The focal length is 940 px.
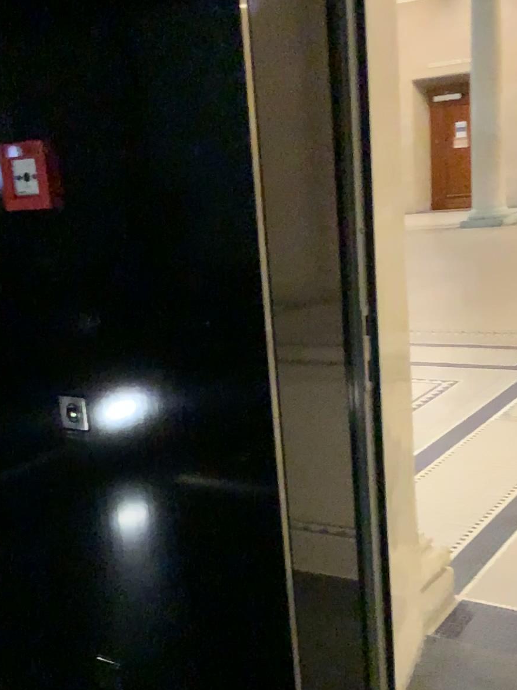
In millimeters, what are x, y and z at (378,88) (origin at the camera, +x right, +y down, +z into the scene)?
(279, -597, 2254)

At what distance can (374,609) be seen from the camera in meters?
2.12

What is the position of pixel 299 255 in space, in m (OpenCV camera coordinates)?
(0.08, -0.17, 1.80)

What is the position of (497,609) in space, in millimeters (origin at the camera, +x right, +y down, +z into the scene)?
(757, 834, 2933)

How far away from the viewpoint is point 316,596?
1.89m

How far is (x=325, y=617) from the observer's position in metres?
1.91

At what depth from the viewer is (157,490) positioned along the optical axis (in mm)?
1967

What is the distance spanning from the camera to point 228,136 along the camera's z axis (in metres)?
1.67

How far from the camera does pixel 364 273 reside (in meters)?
1.98

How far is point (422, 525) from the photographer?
11.8ft

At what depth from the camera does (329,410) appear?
190 centimetres

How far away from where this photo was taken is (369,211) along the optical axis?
6.80 ft
